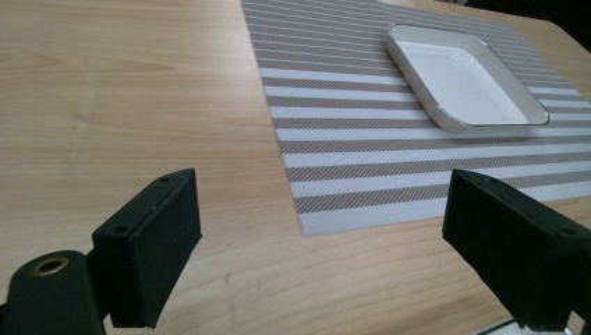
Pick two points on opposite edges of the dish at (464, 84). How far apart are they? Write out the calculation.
True span ≈ 15.7 cm
Edges: (404, 25), (505, 130)
Span in pixels = √((505 - 404)² + (130 - 25)²) = 146 px
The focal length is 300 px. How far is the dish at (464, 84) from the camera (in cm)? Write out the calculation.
Depth = focal length × true span / span in pixels = 300 × 15.7 / 146 = 32.3 cm
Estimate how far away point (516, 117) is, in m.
0.329
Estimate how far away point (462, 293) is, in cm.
19.0
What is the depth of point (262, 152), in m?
0.208
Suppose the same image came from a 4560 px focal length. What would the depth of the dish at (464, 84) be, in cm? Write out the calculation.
Depth = focal length × true span / span in pixels = 4560 × 15.7 / 146 = 490.4 cm
